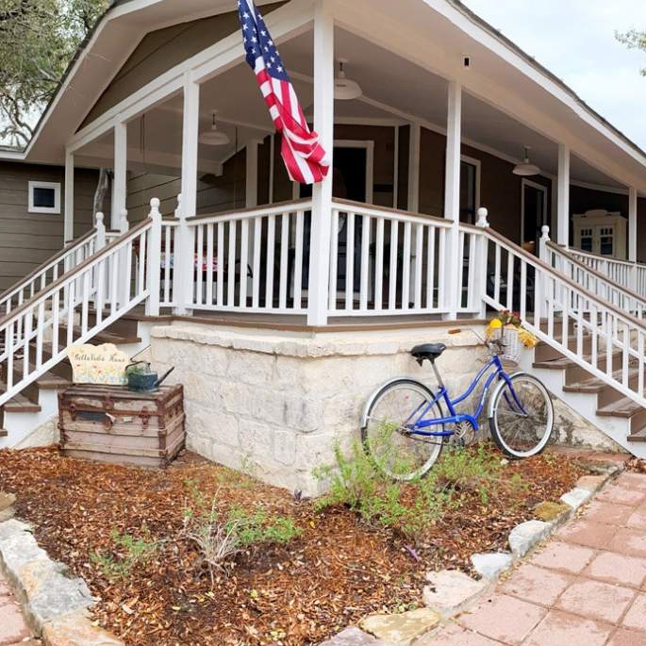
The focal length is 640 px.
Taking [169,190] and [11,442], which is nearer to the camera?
[11,442]

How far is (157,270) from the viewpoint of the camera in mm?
5164

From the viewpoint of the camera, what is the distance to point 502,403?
4.78 meters

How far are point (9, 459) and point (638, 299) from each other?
18.5ft

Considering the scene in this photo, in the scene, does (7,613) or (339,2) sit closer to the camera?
(7,613)

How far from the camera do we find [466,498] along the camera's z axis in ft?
12.4

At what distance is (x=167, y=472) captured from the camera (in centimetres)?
417

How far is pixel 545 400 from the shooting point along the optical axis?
4.88m

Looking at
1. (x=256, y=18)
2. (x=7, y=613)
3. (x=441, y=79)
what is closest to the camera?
(x=7, y=613)

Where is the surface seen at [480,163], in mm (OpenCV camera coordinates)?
(2033, -2061, 8308)

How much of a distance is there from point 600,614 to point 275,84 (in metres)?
3.13

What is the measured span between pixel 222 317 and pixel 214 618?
2.74m

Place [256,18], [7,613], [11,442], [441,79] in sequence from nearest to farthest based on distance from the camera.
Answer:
[7,613]
[256,18]
[11,442]
[441,79]

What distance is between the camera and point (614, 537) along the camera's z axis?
347cm

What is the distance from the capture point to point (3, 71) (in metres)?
11.4

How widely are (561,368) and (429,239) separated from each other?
57.6 inches

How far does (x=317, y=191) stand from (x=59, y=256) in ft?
14.0

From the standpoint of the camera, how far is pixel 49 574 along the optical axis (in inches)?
106

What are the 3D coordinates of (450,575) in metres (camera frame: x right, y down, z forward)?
(0.56, 1.12, 2.89)

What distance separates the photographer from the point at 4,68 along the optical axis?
36.5 feet

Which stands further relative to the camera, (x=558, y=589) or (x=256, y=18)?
(x=256, y=18)

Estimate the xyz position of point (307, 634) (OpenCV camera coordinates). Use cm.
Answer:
(-6, 114, 238)

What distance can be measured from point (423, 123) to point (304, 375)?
4379mm
